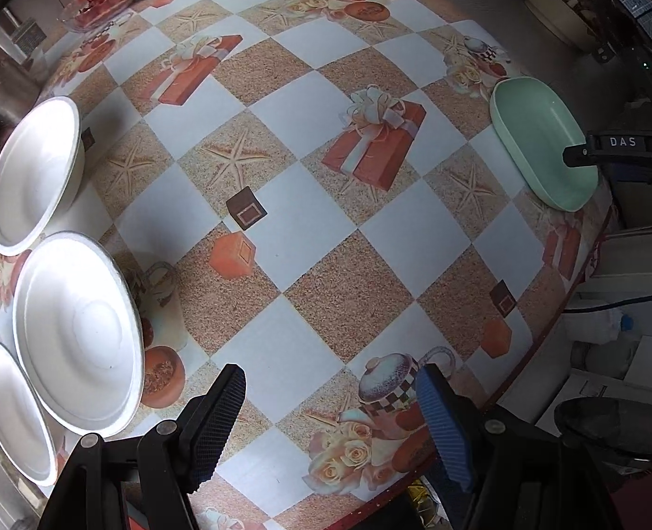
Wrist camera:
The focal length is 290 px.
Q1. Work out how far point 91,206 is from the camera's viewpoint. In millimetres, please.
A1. 183 millimetres

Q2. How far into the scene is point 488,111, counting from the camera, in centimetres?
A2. 23.6 centimetres

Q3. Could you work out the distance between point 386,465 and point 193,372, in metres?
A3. 0.168 metres

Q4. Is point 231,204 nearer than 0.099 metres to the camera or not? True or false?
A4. false

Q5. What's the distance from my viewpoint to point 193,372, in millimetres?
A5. 183 millimetres

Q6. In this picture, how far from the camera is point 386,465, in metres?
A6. 0.191 metres

